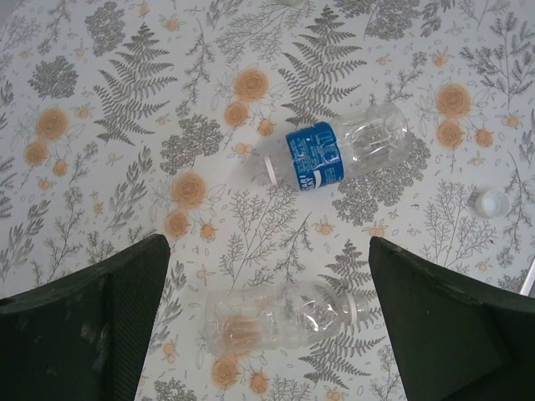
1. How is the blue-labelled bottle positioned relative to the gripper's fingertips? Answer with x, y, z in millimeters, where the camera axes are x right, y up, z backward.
63, 64, -168
